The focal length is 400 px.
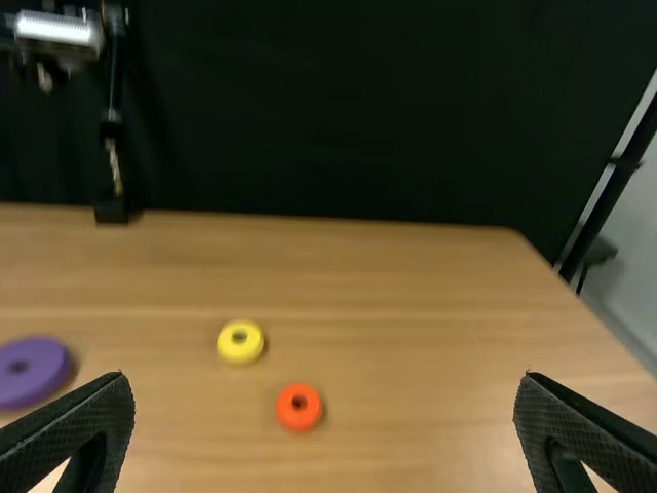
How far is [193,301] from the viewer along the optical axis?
1.608 ft

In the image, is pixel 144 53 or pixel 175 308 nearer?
pixel 175 308

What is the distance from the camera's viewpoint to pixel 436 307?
20.88 inches

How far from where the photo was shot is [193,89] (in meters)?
0.670

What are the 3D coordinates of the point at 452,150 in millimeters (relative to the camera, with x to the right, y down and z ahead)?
(245, -185, 750)

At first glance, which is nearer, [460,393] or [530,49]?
[460,393]

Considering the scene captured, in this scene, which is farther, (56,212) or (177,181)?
(177,181)

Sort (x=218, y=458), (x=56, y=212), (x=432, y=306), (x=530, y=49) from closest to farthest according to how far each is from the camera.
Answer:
1. (x=218, y=458)
2. (x=432, y=306)
3. (x=56, y=212)
4. (x=530, y=49)

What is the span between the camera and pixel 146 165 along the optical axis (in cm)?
73.7

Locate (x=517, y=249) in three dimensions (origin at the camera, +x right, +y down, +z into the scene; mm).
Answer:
(338, 1, 685)

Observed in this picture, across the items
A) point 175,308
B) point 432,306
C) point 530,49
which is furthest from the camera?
point 530,49

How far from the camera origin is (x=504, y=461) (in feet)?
1.186

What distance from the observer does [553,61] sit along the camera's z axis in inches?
26.62

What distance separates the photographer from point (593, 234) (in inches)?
35.03

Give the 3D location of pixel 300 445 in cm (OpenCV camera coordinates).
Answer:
(-1.9, 17.6, 35.4)

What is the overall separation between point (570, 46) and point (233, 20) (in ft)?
1.836

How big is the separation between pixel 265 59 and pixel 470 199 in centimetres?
47.5

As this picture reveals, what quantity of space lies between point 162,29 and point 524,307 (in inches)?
27.03

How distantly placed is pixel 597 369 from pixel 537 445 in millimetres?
489

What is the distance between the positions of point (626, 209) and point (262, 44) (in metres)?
1.792

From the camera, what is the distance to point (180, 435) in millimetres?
348

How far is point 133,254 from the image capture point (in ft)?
1.817

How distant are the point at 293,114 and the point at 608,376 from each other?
597 mm
